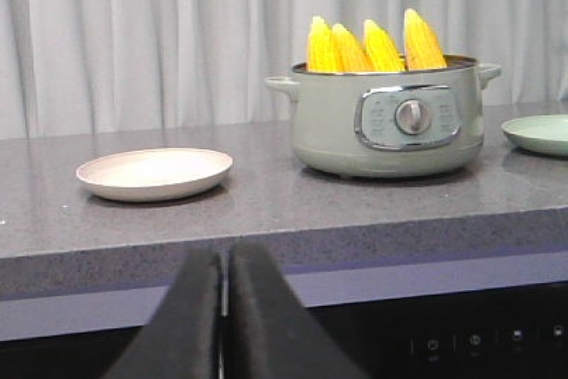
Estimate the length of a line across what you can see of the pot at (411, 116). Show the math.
True span ≈ 22.6 cm
Edges: (291, 123), (481, 113)
Span in the image = √((481 − 291)² + (123 − 113)²) = 190 px
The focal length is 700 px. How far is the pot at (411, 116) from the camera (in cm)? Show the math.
Depth = focal length × true span / span in the image = 700 × 22.6 / 190 = 83.3 cm
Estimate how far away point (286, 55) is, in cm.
130.8
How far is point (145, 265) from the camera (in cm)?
66.5
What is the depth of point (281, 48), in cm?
130.5
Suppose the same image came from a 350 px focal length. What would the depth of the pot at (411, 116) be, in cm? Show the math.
Depth = focal length × true span / span in the image = 350 × 22.6 / 190 = 41.6 cm
